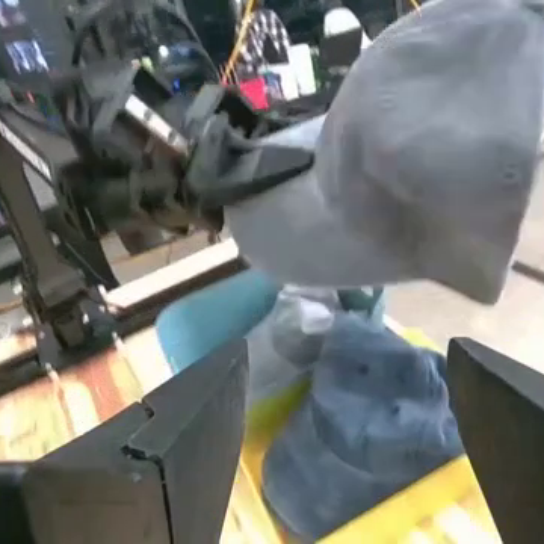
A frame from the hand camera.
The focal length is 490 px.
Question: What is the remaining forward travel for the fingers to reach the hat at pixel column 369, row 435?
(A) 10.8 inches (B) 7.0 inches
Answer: A

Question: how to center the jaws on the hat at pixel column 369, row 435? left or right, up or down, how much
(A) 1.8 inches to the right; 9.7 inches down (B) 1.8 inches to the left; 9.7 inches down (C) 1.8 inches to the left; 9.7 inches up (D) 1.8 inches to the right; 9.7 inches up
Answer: A

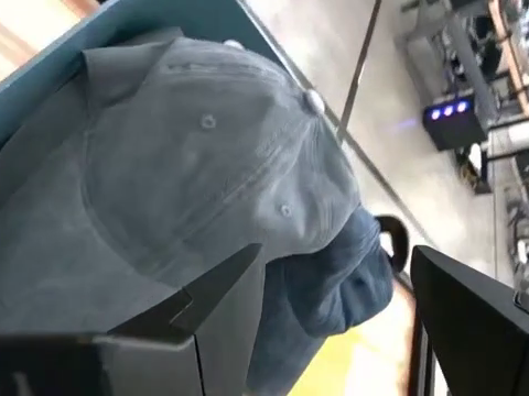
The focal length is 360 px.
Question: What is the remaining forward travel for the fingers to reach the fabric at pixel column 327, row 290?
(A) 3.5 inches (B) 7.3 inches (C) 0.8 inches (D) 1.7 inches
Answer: B

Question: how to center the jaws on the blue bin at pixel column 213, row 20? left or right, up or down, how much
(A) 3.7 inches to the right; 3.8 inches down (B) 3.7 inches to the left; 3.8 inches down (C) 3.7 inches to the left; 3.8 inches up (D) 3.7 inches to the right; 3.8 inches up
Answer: C

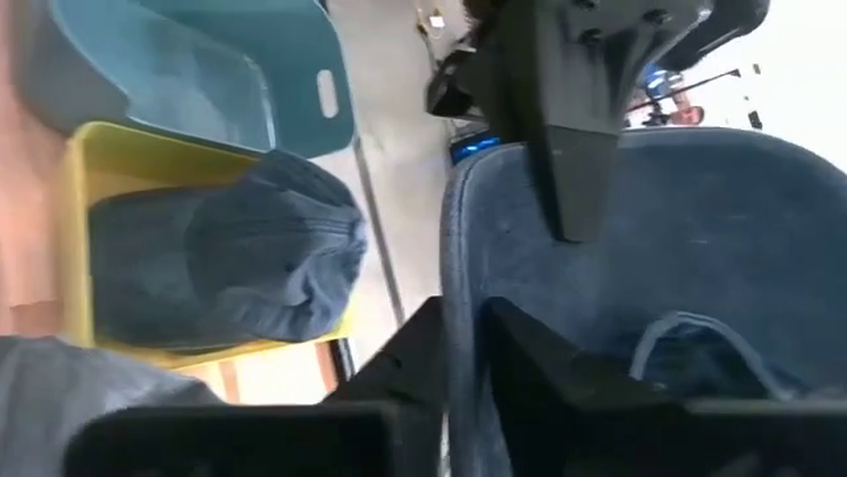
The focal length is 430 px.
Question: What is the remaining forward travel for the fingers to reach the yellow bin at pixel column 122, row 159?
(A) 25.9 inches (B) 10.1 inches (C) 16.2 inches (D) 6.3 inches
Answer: B

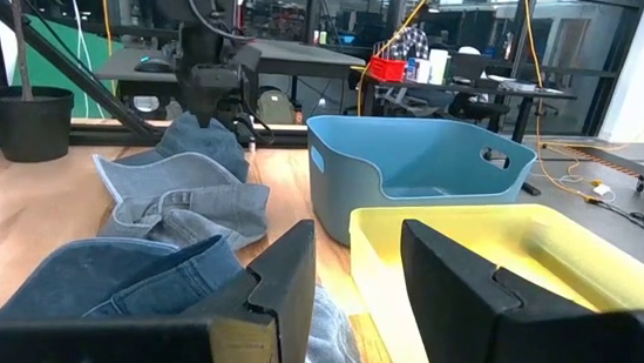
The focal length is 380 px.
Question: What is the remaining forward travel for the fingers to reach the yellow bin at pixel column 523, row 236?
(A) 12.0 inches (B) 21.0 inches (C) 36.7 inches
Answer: A

